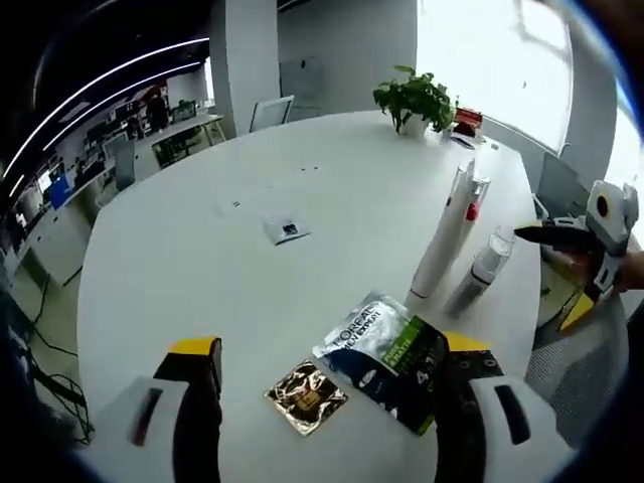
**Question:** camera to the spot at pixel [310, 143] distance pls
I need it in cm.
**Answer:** Approximately 71.1 centimetres.

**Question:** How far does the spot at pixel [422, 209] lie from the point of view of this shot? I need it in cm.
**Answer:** About 40.6 centimetres from the camera.

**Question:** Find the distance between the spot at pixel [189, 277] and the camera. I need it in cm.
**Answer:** It's about 28.5 centimetres away.

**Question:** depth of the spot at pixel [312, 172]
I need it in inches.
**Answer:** About 20.6 inches.

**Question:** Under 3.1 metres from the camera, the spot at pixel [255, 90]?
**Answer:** Yep.

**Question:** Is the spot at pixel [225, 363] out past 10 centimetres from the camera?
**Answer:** Yep.

